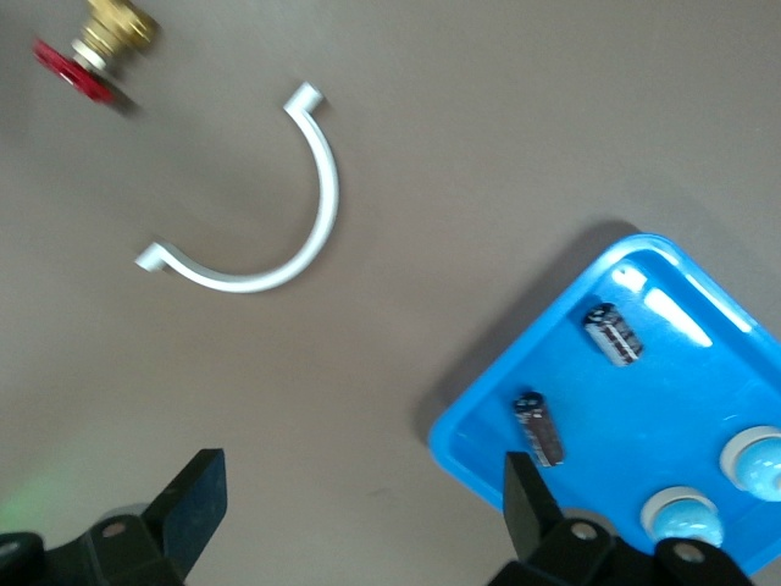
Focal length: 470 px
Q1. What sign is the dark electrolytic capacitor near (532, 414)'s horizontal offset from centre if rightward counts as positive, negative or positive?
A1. Positive

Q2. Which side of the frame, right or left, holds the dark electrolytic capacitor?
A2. Right

